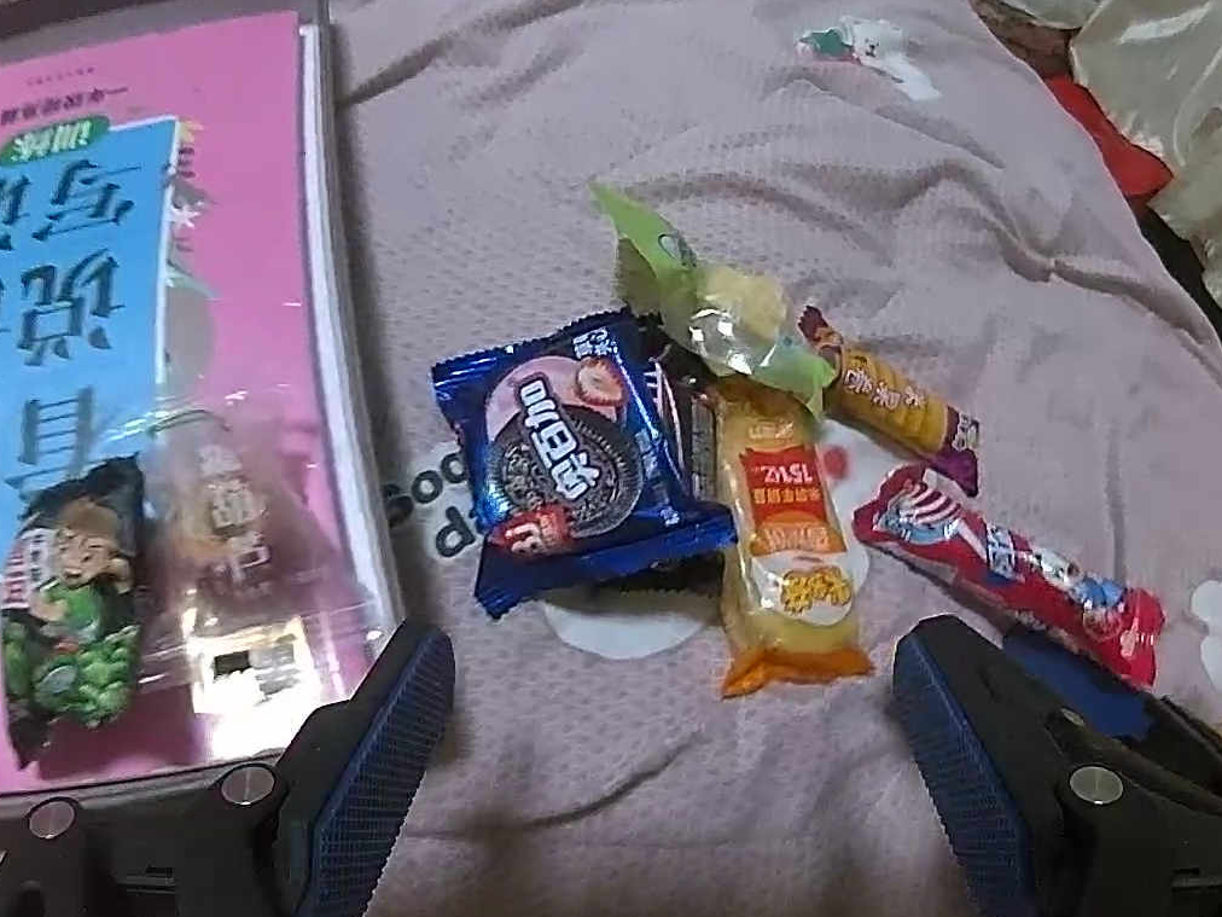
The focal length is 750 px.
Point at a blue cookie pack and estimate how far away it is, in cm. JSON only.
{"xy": [579, 480], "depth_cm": 18.5}
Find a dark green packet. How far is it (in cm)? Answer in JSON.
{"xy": [76, 568], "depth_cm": 12.8}
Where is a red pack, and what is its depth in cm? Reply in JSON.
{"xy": [914, 518], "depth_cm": 23.1}
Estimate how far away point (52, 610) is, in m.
0.121
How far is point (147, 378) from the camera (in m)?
0.175
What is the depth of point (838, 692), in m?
0.206
